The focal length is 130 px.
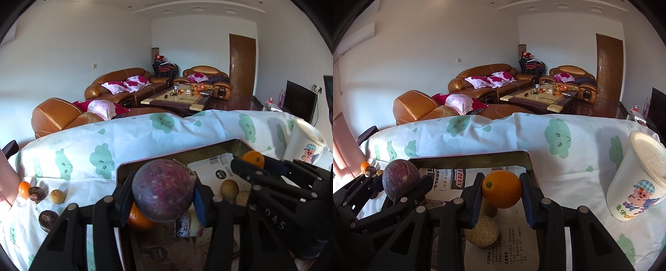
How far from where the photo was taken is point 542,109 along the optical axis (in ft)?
4.196

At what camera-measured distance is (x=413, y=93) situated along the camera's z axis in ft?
3.395

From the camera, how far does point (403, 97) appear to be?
3.214 feet

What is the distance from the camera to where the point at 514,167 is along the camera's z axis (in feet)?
0.632

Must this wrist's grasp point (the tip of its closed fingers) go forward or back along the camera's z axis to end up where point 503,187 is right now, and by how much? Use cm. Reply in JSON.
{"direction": "back", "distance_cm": 3.5}

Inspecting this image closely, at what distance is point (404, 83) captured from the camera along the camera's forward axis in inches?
62.67

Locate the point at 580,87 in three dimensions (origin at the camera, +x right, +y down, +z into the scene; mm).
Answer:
(1865, -1317, 2363)

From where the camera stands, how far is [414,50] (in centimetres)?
144.7

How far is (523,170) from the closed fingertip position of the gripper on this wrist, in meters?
0.070

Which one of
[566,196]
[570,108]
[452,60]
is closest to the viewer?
[566,196]

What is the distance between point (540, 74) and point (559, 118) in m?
4.016

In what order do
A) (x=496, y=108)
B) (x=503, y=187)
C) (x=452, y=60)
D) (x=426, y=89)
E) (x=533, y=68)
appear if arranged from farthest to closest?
1. (x=533, y=68)
2. (x=452, y=60)
3. (x=426, y=89)
4. (x=496, y=108)
5. (x=503, y=187)

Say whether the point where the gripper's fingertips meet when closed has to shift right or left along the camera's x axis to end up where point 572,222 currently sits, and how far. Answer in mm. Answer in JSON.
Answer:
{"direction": "right", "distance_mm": 44}

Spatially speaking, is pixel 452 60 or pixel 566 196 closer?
pixel 566 196

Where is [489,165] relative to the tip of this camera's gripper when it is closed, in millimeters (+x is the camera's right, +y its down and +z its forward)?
(-19, -3, 62)

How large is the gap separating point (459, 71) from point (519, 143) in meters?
2.875

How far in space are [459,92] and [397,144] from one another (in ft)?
7.068

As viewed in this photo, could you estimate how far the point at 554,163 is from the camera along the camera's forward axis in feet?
0.597

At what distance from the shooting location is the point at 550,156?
0.184 metres

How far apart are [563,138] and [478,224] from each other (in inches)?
6.61

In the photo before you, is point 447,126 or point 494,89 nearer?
point 447,126

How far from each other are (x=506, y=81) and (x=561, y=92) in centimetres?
136.3

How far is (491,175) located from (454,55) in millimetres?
2953

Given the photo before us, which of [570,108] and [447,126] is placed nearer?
[447,126]

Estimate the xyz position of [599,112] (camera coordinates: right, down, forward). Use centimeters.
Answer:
(225.1, -71.9, 222.6)

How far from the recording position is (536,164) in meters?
0.185

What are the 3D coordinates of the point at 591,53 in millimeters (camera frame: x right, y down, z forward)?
(2702, -2664, 2313)
